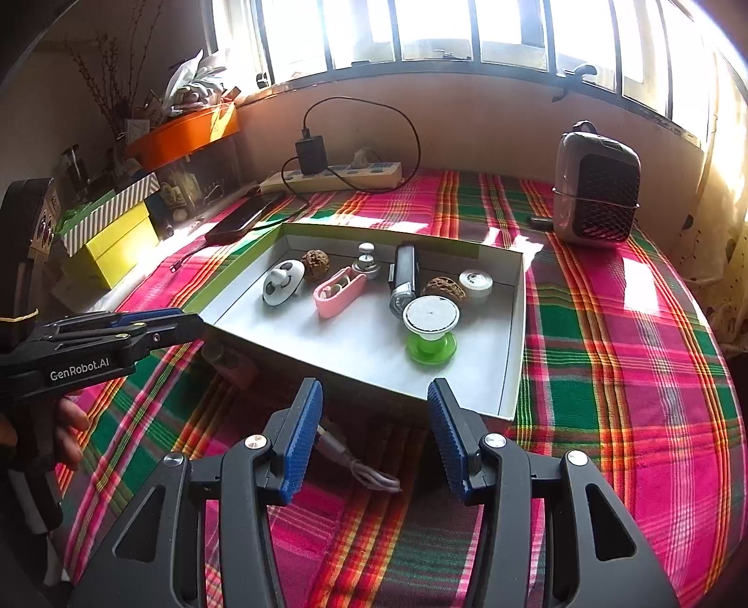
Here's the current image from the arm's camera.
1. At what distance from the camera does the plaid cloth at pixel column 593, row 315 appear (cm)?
19.3 cm.
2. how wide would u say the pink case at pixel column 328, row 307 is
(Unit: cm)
Looks like 2.6 cm.
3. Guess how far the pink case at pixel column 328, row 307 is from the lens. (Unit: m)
The depth is 0.217 m.
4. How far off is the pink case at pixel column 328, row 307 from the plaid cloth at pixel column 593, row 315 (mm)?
It comes to 224 mm.
